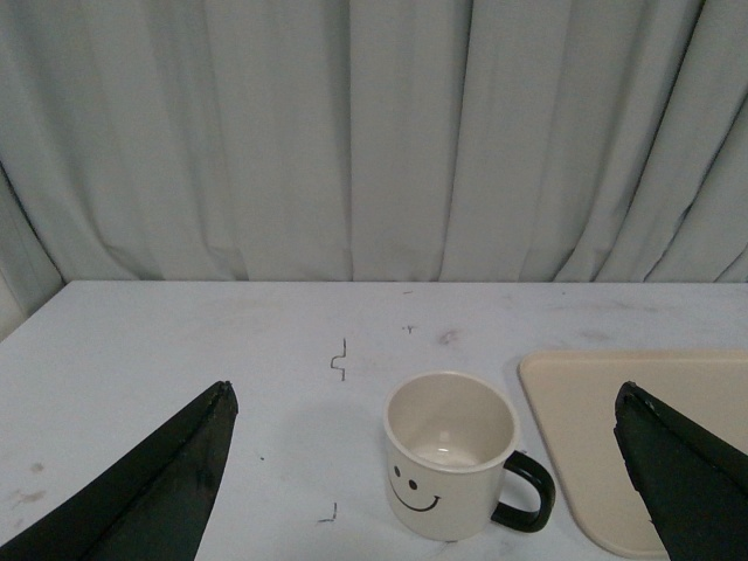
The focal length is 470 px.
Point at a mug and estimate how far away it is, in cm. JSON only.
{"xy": [450, 426], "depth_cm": 39.0}
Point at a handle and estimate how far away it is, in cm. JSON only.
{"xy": [523, 520], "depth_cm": 33.0}
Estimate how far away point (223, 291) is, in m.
0.631
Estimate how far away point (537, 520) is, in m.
0.321
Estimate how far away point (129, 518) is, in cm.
6.4
